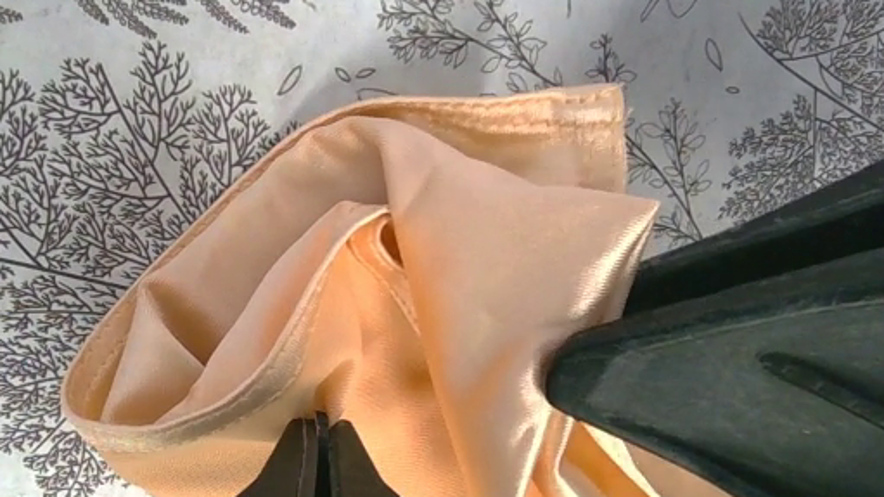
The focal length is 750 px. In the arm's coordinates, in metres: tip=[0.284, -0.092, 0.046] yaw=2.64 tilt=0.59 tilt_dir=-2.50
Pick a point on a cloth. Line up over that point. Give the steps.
Cloth: at (371, 295)
Spot straight below the gripper: (285, 361)
Error right in the image ≈ 0.012 m
Error up in the image ≈ 0.024 m
Image right, in the arm's axes = (cos(yaw), sin(yaw)) = (cos(2.64), sin(2.64)) = (-0.877, 0.481)
Image up, in the arm's axes = (-sin(yaw), cos(yaw)) = (-0.481, -0.877)
Move = error right · image right + error up · image up = 0.012 · (-0.877, 0.481) + 0.024 · (-0.481, -0.877) = (-0.022, -0.015) m
Target = tip + move = (0.284, -0.092) + (-0.022, -0.015) = (0.262, -0.107) m
Distance to move = √((-0.022)² + (-0.015)²) = 0.027 m
Lined up to begin with (within 0.02 m)? 0.027 ≥ 0.02, so no
